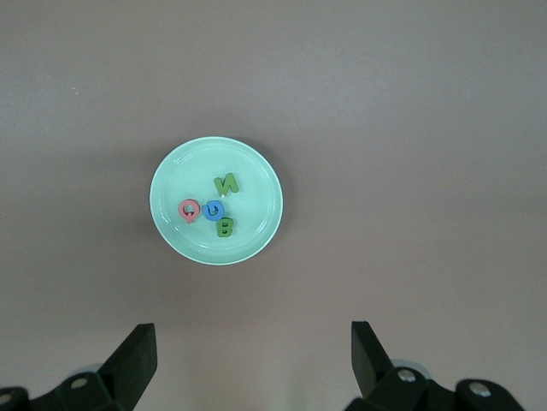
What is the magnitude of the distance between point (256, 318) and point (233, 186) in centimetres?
23.7

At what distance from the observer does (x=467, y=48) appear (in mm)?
471

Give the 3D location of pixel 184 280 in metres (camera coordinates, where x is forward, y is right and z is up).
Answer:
(0.552, -0.152, -0.123)

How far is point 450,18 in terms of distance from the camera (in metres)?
0.461

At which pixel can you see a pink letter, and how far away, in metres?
(190,207), 0.515 metres

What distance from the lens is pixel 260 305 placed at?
0.567 metres

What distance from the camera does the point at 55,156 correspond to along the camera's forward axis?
0.495 meters

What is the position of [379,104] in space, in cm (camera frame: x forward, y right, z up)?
(48.8, 15.4, 15.2)

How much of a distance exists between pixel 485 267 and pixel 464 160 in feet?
0.631

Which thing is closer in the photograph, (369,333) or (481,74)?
(369,333)

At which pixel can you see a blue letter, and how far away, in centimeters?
(211, 210), 51.1 centimeters

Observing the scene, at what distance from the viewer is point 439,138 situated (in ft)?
1.648

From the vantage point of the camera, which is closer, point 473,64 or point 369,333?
point 369,333

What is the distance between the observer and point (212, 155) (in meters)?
0.497

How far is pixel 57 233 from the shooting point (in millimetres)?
526

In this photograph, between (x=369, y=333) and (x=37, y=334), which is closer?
(x=369, y=333)

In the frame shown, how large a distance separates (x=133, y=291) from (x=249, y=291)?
196 mm

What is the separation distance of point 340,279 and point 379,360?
1.494 feet

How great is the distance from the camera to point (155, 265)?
21.40 inches
